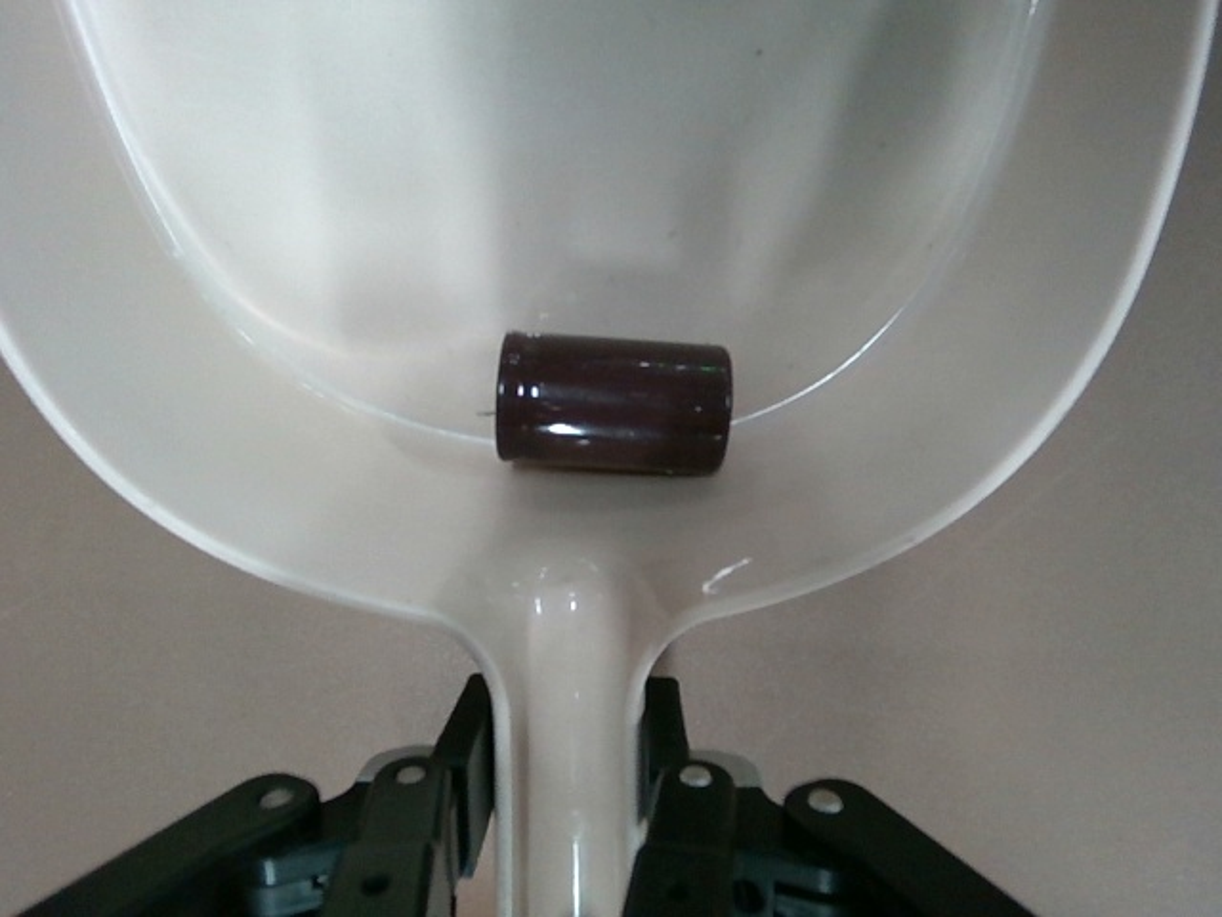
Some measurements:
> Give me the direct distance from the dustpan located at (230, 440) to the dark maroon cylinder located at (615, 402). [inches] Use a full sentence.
The vector from the dustpan to the dark maroon cylinder has a length of 3.2 inches.
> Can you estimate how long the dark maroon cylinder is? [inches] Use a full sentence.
The length of the dark maroon cylinder is about 2.0 inches.
